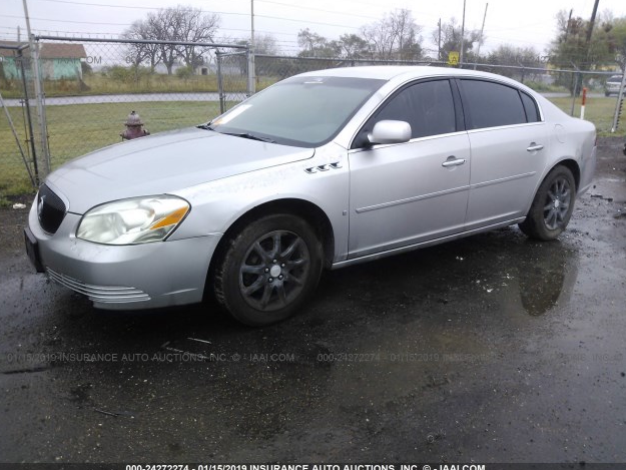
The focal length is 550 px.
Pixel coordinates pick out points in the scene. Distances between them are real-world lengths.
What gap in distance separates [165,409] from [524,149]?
374cm

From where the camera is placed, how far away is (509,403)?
9.54 ft

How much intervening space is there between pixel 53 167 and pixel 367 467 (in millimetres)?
7666

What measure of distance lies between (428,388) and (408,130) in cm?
172

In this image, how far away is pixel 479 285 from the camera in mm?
4494

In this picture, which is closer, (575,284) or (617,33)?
(575,284)

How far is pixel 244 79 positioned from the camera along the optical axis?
323 inches

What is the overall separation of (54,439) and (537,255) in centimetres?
434

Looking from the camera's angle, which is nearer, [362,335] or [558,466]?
[558,466]

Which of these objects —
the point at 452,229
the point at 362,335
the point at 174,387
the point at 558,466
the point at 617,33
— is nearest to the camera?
the point at 558,466

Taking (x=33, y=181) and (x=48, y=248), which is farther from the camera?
(x=33, y=181)

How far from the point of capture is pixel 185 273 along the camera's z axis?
3.20m

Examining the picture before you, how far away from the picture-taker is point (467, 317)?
12.8ft

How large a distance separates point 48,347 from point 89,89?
19.2 ft

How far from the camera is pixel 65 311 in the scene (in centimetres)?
381

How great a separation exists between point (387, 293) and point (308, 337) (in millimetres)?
977

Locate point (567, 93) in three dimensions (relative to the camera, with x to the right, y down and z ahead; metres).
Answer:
(10.70, -5.94, 23.19)

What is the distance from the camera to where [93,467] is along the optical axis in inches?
93.3

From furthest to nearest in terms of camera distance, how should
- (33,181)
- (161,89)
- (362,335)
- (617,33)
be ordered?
1. (617,33)
2. (161,89)
3. (33,181)
4. (362,335)

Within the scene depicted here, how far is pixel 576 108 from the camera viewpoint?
21426mm

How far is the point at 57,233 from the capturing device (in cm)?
325

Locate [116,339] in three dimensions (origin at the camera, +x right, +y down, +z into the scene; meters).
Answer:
(-1.23, 0.65, 3.45)

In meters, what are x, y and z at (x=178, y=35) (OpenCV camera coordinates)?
(-4.73, -7.02, 19.38)
